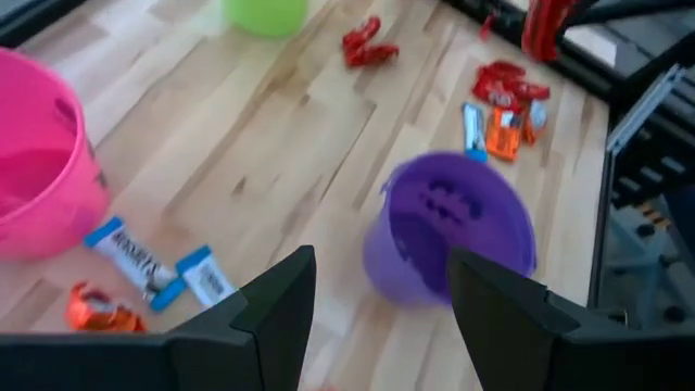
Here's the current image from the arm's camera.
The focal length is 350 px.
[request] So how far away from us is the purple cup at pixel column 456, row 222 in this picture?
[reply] Estimated at 15.6 in.
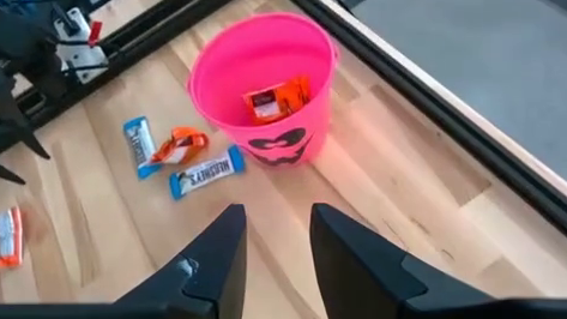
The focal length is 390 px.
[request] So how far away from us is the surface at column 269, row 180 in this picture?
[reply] Estimated at 17.8 in.
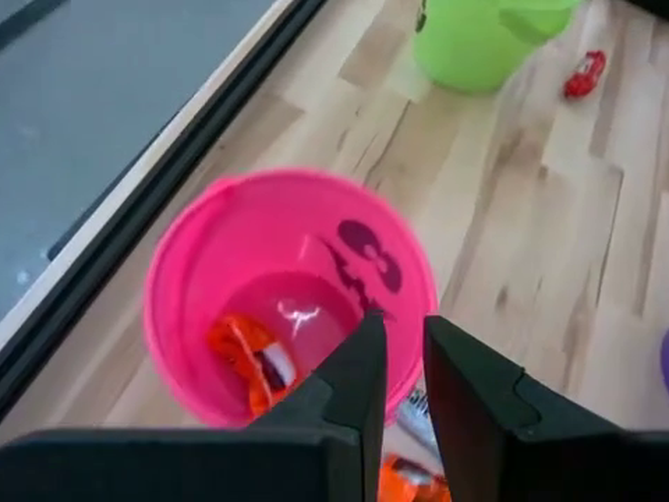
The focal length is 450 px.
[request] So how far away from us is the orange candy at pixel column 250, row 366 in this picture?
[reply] Estimated at 11.3 in.
